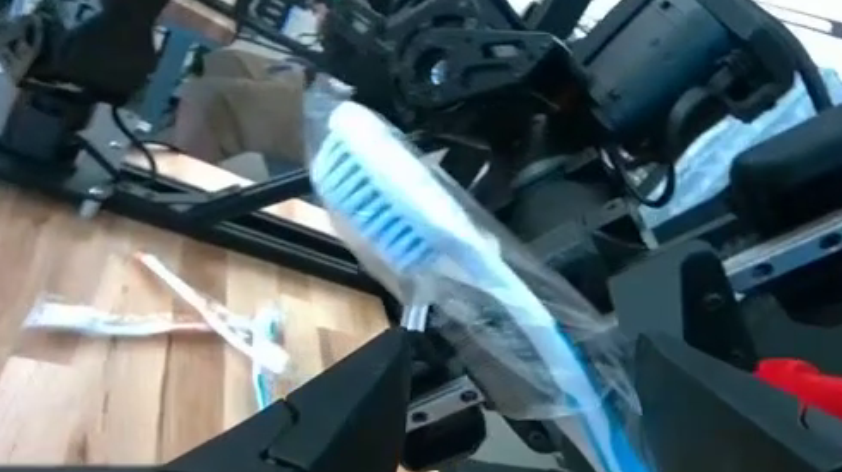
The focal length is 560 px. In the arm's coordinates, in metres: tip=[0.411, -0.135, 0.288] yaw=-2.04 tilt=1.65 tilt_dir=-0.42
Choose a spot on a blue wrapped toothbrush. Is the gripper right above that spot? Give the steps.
Blue wrapped toothbrush: at (468, 320)
Where the gripper would land: (516, 368)
Gap right in the image ≈ -0.015 m
Gap up in the image ≈ -0.005 m (measured in the arm's xy plane; from this camera angle, the point appears above the landing spot)
Image right, in the arm's axes = (cos(yaw), sin(yaw)) = (cos(-2.04), sin(-2.04)) = (-0.452, -0.892)
Image up, in the arm's axes = (-sin(yaw), cos(yaw)) = (0.892, -0.452)
Move = gap right × image right + gap up × image up = -0.015 × (-0.452, -0.892) + (-0.005) × (0.892, -0.452) = (0.002, 0.016) m
Goal = tip + move = (0.411, -0.135) + (0.002, 0.016) = (0.413, -0.119) m
Length of the move = √(0.002² + 0.016²) = 0.016 m
Lined up (within 0.02 m)? 0.016 < 0.02, so yes
